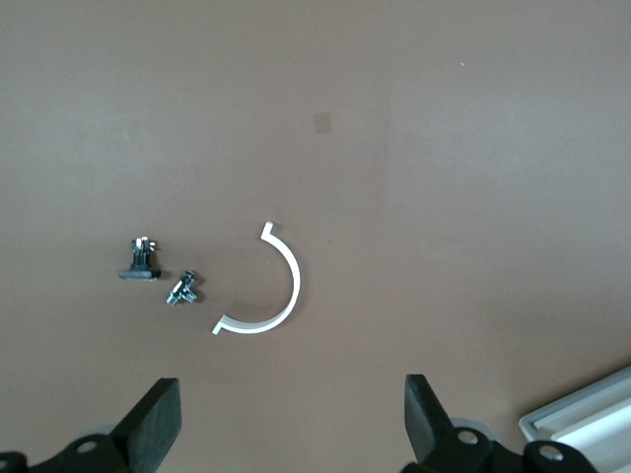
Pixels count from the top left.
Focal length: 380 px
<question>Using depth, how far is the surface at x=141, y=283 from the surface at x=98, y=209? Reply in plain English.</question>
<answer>The distance is about 13.2 cm.</answer>
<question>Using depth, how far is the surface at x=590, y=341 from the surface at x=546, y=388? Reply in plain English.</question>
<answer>The distance is about 10.0 cm.</answer>
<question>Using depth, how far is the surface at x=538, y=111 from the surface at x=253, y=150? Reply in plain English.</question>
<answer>The distance is about 41.7 cm.</answer>
